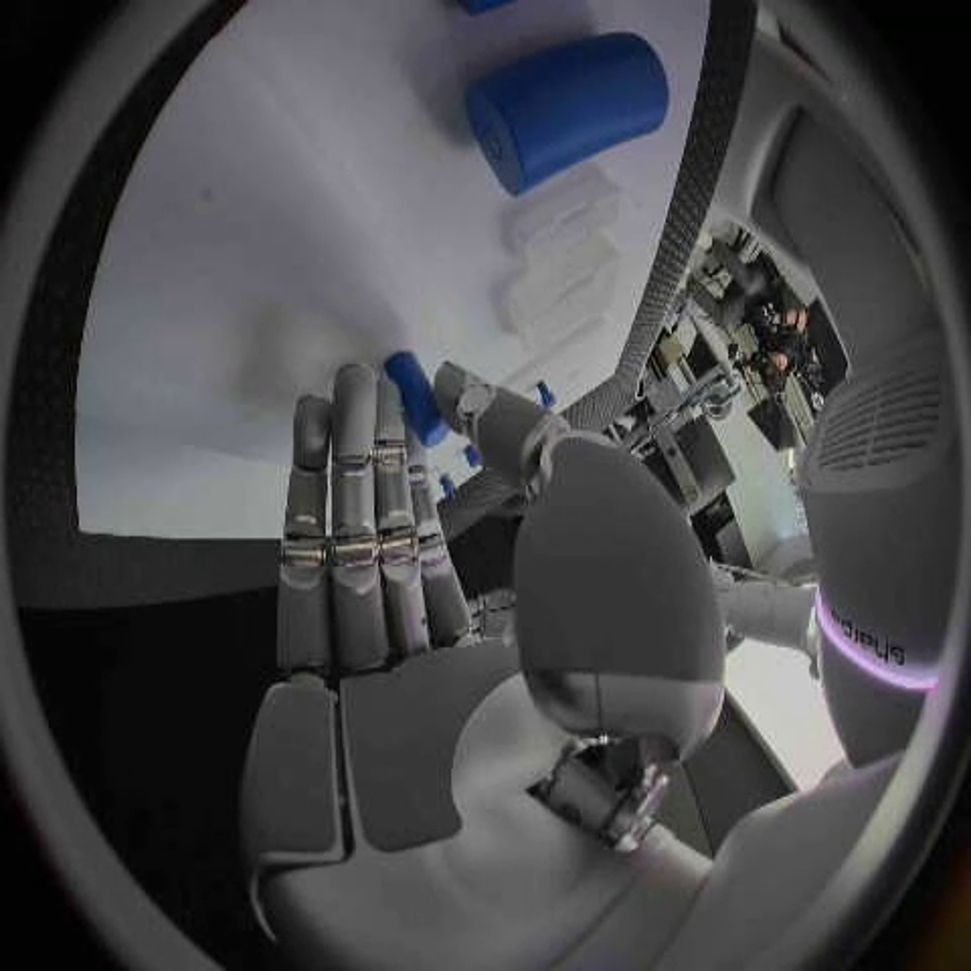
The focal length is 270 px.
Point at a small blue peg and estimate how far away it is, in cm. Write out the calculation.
Pixel: (413, 393)
Opposite edges: (397, 352), (436, 443)
Apparent size = √((436 − 397)² + (443 − 352)²) = 99 px
Real size ≈ 4.1 cm
Distance from the camera = focal length × real size ÷ apparent size = 270 × 4.1 ÷ 99 = 11.2 cm
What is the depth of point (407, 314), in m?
0.118
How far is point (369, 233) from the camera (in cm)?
7.7
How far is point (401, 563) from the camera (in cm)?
9.0
